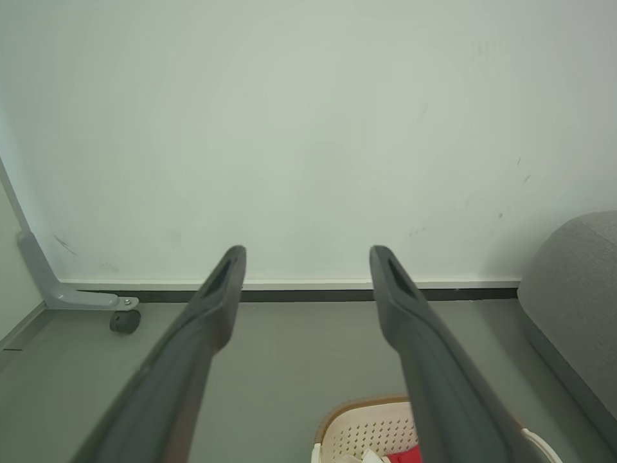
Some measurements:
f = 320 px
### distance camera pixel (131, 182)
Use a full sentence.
Looking through the camera, pixel (131, 182) is about 642 millimeters away.

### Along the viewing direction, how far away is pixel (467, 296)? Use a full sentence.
Pixel (467, 296) lies at roughly 841 millimeters from the camera.

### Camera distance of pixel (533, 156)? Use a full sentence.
The z-distance from the camera to pixel (533, 156) is 672 millimeters.

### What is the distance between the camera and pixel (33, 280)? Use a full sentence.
Looking through the camera, pixel (33, 280) is about 631 millimeters away.

